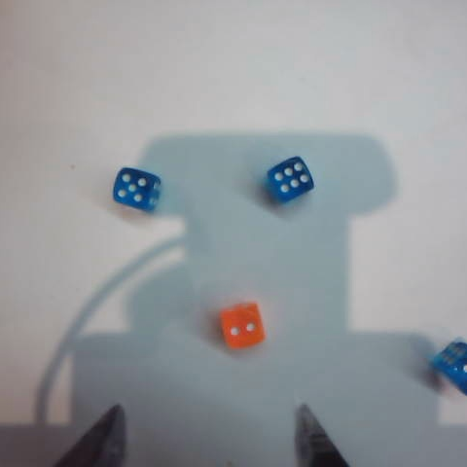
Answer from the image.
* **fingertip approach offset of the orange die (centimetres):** 3.8
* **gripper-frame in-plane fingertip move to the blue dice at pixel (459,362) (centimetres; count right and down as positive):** (7.1, 2.2)
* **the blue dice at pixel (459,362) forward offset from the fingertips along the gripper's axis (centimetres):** 3.3
